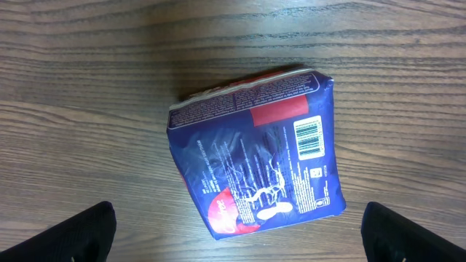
> For someone standing behind the camera and looking the same way, is the barcode to their left or right?
right
> To line up the gripper with the barcode, which way, left or right, should the gripper be moved in the camera's view?
right
